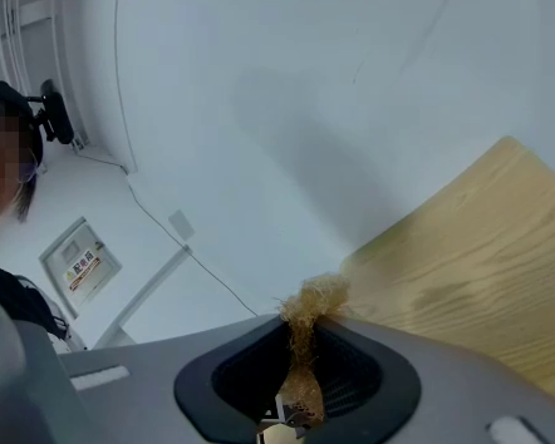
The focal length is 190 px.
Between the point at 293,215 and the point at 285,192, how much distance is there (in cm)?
9.5

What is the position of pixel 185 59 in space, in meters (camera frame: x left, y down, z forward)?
(0.310, -0.517, 0.471)

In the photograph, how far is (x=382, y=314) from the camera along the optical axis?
1.009ft

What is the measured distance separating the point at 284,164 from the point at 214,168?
33.9 centimetres

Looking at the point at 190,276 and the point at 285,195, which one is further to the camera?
the point at 190,276

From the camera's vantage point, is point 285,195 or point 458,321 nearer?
point 458,321

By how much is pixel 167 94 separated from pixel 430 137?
870 millimetres

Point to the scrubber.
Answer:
(301, 314)

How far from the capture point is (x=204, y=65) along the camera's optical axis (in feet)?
1.51

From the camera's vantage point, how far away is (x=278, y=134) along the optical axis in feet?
1.65

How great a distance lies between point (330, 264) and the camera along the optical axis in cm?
75.7

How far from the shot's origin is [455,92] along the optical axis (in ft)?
0.71

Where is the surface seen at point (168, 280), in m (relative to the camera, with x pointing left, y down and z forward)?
(0.712, 0.378, 1.139)

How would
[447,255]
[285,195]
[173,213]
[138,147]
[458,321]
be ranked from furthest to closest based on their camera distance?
[173,213] → [138,147] → [285,195] → [447,255] → [458,321]

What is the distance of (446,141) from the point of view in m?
0.28

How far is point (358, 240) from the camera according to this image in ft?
1.95

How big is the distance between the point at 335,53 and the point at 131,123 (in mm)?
1156

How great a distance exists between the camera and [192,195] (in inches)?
38.73
